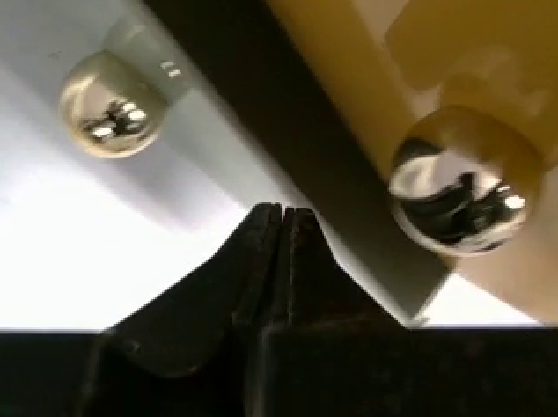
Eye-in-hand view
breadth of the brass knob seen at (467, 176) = 0.8 inches
